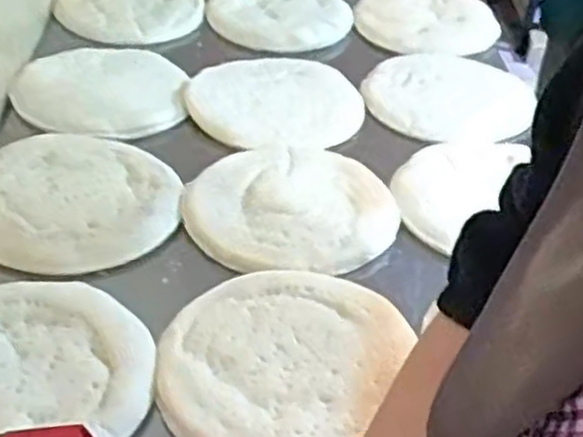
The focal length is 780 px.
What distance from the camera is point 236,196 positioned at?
0.751 m

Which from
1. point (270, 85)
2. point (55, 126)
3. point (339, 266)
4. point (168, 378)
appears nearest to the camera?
point (168, 378)

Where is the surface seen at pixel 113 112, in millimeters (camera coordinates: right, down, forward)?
(-197, -117, 870)

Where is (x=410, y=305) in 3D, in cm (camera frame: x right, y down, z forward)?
(10.3, 7.5, 66.8)

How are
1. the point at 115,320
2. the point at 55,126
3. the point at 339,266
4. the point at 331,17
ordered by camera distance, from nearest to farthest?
the point at 115,320, the point at 339,266, the point at 55,126, the point at 331,17

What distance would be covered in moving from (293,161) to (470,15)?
0.456 m

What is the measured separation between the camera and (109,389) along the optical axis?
55.8cm

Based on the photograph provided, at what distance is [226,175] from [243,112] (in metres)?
0.131

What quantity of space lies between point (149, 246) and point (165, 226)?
2.8 cm

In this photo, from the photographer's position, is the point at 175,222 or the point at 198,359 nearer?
the point at 198,359

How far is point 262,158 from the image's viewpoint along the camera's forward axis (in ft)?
2.665

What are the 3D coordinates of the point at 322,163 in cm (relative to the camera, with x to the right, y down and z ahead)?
(3.3, -5.8, 82.5)

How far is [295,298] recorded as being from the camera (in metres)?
0.631

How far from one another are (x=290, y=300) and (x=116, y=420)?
17.1cm

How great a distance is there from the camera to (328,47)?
1079mm

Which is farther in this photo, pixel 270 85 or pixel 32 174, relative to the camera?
pixel 270 85

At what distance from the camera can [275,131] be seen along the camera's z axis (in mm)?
860

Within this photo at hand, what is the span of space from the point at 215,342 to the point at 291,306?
0.229 feet

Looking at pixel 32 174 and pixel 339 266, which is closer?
pixel 339 266

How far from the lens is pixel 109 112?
870mm

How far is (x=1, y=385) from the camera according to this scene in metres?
0.548

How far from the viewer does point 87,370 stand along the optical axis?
0.568 m

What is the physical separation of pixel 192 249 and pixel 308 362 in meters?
0.188
